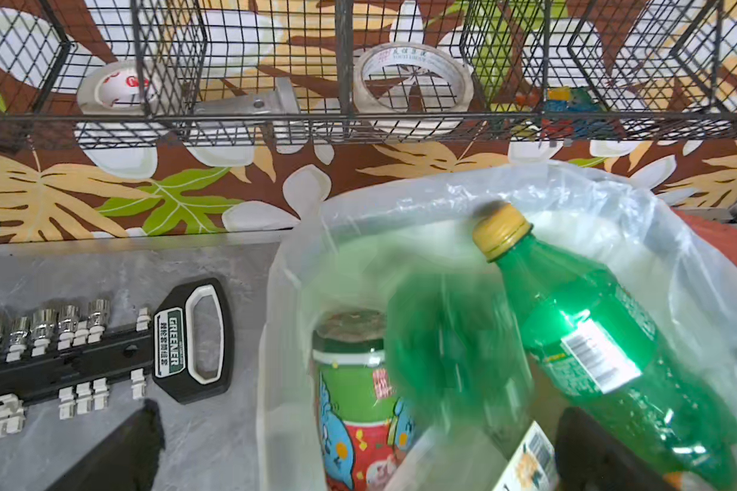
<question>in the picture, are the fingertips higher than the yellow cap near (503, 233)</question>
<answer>no</answer>
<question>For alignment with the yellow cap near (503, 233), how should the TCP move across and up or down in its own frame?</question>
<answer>83 mm right / 24 mm down</answer>
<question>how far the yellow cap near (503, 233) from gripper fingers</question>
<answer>155 mm</answer>
